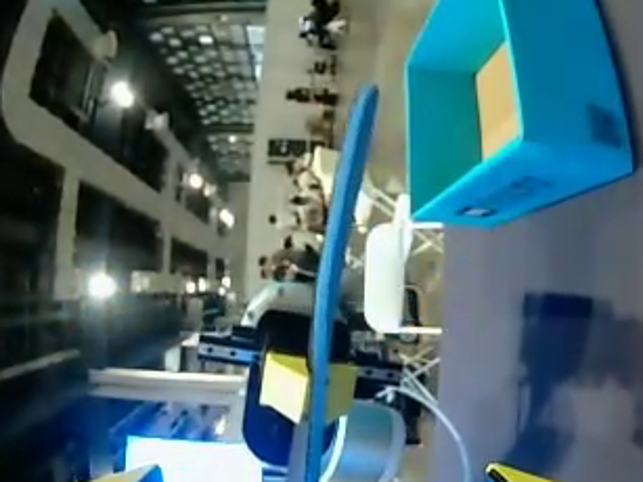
(1) Say whether the insole located at (x=321, y=346) is located less than 0.3 m from the camera that shot this. Answer in JSON.
Solution: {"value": true}
(2) Would you say the spot at pixel (x=38, y=156) is behind the spot at pixel (x=160, y=441), depth-wise, from the camera's view? Answer in JSON.
Solution: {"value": true}
(3) How far is the spot at pixel (x=128, y=22) from where the picture was taken? (Unit: meters) Answer in JSON.
Solution: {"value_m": 6.61}
(4) The spot at pixel (x=151, y=93) is how far from the camera? (Unit: meters) Answer in JSON.
Solution: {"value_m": 7.35}
(5) Out of the spot at pixel (x=614, y=32) and the spot at pixel (x=445, y=451), which is closer in? Answer in JSON.
Solution: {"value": "spot at pixel (x=614, y=32)"}
(6) How long would a straight line from the spot at pixel (x=445, y=451) to the insole located at (x=321, y=346) be? (Unit: meters) Answer in JSON.
Solution: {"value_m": 0.79}
(7) how far away is the spot at pixel (x=470, y=403) from the camera in this shot
(Unit: meters) Answer in JSON.
Solution: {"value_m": 0.72}
